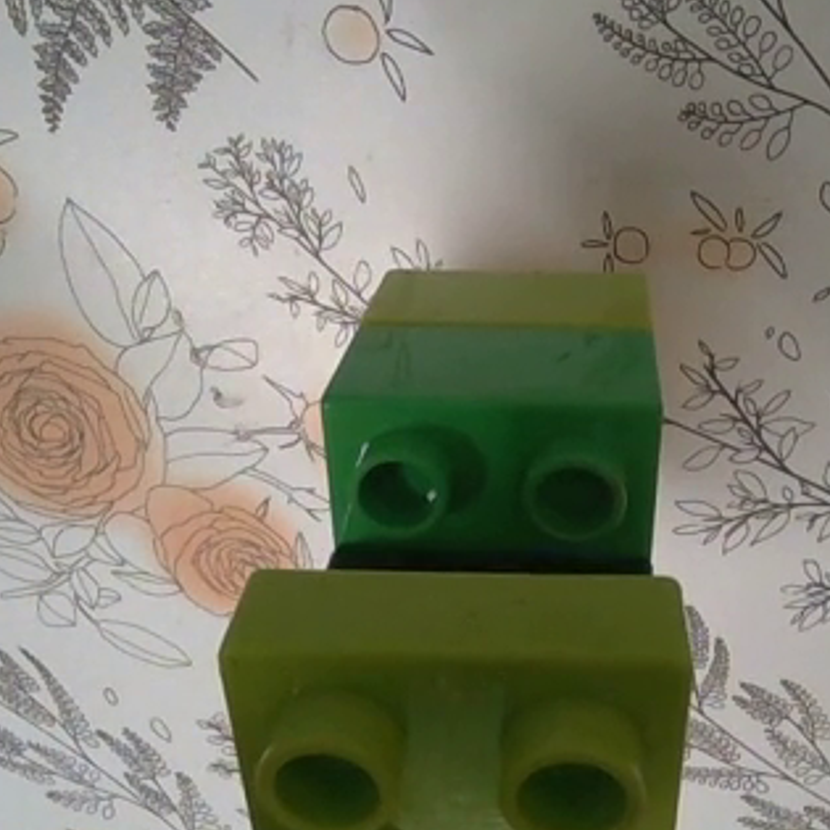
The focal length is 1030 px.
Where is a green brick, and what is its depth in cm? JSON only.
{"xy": [420, 296], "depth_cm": 11.5}
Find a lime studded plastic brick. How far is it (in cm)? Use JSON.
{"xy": [459, 741], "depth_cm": 7.2}
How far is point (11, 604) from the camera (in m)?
0.213
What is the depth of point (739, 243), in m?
0.159
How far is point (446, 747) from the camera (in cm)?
7.2
